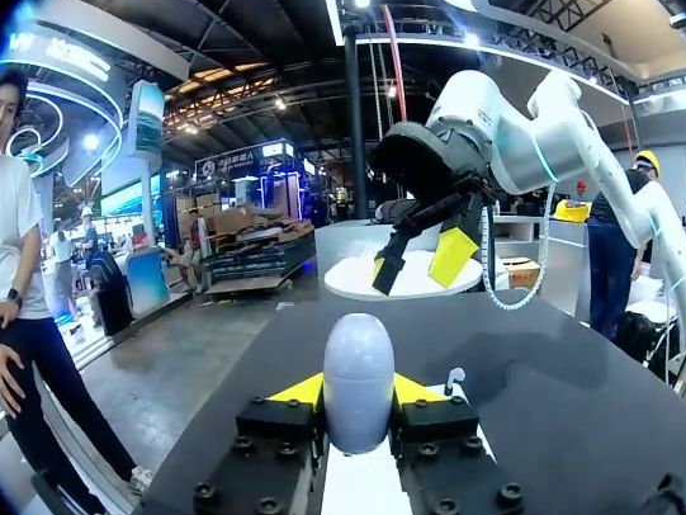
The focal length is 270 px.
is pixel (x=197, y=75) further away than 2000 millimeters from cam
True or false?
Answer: True.
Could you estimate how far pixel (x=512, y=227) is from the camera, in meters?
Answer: 2.374 meters.
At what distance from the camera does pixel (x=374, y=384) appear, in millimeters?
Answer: 79 millimeters.
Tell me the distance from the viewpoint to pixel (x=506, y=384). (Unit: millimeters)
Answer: 271 millimeters.
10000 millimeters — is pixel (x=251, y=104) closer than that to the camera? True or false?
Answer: True.
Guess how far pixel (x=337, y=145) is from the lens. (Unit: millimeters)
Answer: 5500 millimeters.
